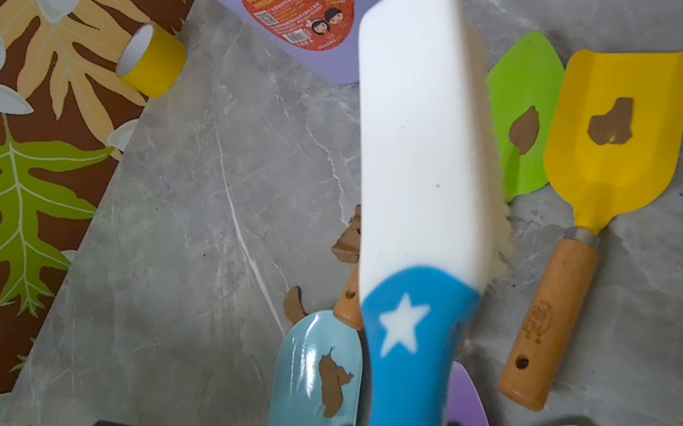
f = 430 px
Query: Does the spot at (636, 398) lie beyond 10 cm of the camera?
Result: yes
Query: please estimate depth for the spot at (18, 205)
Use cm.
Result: 62.8 cm
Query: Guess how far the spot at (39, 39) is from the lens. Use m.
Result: 0.628 m
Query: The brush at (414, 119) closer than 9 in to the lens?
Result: yes
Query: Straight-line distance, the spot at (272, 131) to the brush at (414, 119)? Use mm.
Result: 355 mm
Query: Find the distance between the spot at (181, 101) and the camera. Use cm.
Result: 61.3 cm
